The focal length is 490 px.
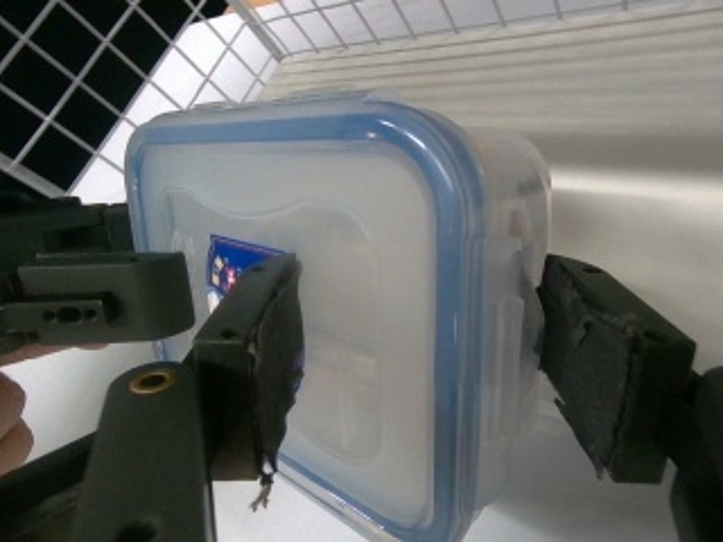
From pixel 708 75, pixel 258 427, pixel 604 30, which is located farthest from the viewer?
pixel 604 30

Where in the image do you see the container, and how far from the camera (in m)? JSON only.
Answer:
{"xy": [344, 283], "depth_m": 0.092}

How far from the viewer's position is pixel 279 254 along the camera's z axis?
102 millimetres

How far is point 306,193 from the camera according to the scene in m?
0.095

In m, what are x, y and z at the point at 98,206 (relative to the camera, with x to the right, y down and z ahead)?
(-0.098, -0.024, 0.184)

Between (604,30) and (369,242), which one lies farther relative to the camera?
(604,30)

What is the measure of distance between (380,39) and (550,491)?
0.798 ft

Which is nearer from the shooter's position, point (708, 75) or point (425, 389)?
point (425, 389)

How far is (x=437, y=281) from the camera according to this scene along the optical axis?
7.7 cm

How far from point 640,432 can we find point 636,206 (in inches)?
3.97

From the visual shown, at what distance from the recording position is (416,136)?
0.075 m

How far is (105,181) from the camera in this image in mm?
431

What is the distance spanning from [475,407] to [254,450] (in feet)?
0.121

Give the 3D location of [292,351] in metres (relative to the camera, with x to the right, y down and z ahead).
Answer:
(-0.013, 0.015, 0.090)

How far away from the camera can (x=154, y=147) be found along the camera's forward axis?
0.488 feet

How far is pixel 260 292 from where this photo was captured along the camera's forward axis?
8.4 centimetres

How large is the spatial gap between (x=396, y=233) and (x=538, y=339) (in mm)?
39

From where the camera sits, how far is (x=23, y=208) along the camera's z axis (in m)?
0.192
